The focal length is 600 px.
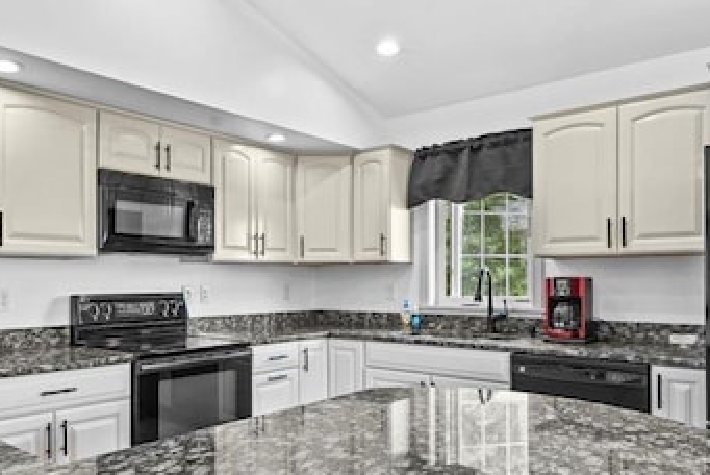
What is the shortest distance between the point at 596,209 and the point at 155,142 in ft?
7.78

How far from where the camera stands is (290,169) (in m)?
4.24

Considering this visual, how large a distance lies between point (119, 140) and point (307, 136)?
123cm

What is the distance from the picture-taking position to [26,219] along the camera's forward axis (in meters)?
2.61

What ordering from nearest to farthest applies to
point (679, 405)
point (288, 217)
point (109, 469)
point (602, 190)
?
point (109, 469) < point (679, 405) < point (602, 190) < point (288, 217)

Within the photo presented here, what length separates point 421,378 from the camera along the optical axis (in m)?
3.58

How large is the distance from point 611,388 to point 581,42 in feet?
6.11

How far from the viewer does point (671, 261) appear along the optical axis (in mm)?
3455

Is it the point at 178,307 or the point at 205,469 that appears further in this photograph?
the point at 178,307

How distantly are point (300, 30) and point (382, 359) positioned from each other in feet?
6.75

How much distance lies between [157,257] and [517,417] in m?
2.70

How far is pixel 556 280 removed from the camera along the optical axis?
3576 mm

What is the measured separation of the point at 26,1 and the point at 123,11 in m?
0.49

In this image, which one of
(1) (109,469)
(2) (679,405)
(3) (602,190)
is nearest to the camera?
(1) (109,469)

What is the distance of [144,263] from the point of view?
3.51 m

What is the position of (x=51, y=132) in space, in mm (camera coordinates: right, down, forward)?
(-1460, -503, 2754)

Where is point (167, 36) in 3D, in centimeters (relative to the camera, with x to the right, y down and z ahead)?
(-94, -99, 297)

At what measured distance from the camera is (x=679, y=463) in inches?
43.3

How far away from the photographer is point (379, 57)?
3.89 m

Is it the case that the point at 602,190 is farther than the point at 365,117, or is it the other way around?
the point at 365,117

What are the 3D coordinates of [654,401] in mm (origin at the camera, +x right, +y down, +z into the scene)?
(1314, 742, 2834)

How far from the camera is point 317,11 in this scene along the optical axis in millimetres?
3532

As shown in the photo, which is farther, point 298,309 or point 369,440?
point 298,309
